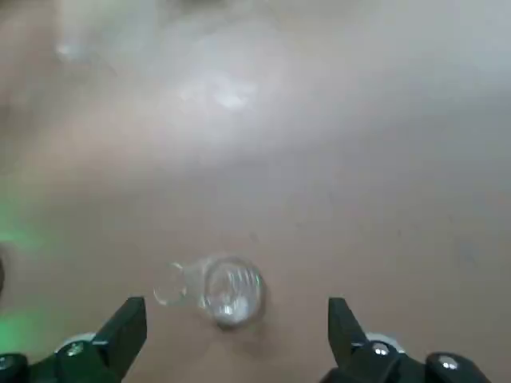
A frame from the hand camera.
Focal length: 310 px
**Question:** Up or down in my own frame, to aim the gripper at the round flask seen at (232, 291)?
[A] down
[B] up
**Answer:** A

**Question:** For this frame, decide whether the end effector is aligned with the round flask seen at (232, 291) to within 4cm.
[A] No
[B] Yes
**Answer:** A

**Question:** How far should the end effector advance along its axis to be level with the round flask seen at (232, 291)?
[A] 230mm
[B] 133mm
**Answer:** A

